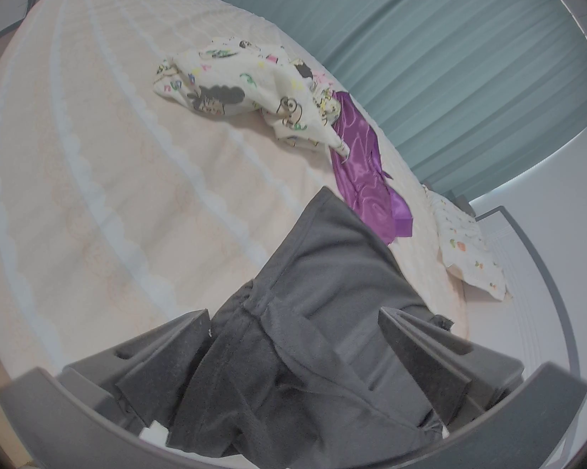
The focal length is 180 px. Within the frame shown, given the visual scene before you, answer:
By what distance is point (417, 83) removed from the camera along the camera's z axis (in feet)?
2.96

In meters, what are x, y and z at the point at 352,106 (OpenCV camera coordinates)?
(0.129, -0.276, 0.334)

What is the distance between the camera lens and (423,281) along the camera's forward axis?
38.2cm

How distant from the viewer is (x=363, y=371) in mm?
164

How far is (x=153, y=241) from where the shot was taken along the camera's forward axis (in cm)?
10.7

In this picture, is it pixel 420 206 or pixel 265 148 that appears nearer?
pixel 265 148

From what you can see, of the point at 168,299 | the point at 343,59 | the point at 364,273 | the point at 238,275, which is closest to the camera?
the point at 168,299

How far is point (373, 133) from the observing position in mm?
367

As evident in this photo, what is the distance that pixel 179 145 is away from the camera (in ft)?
0.46

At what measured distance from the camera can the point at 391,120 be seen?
3.792ft

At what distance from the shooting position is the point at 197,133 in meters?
0.16

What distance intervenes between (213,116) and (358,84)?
1476 mm

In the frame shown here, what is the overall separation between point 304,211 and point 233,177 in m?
0.09

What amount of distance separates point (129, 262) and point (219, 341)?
7.5cm

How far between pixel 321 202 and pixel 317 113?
4.41 inches

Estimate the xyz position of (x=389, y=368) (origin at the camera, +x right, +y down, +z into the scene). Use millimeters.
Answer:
(121, 172, 189)

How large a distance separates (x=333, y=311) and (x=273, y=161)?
181mm

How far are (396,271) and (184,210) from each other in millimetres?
306

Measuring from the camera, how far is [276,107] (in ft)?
0.61

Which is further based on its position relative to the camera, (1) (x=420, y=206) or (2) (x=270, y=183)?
(1) (x=420, y=206)

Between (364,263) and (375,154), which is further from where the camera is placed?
(375,154)

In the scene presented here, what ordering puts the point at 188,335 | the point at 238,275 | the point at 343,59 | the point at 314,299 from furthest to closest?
the point at 343,59, the point at 314,299, the point at 238,275, the point at 188,335

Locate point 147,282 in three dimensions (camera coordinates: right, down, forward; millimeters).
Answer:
(-91, 31, 96)
